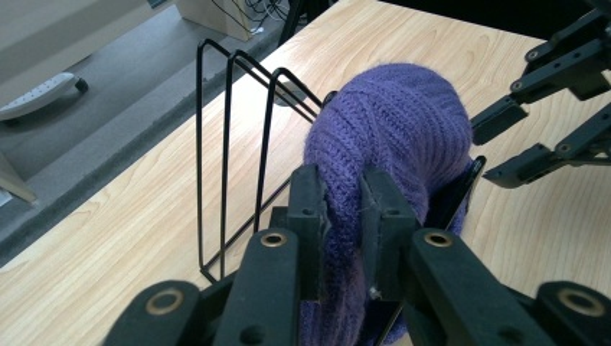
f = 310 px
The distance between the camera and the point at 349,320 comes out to 95 mm.
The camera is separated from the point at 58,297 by 289 mm.
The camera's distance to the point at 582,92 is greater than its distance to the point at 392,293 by 128 mm.
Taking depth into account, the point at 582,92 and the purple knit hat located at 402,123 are 179 mm apart.
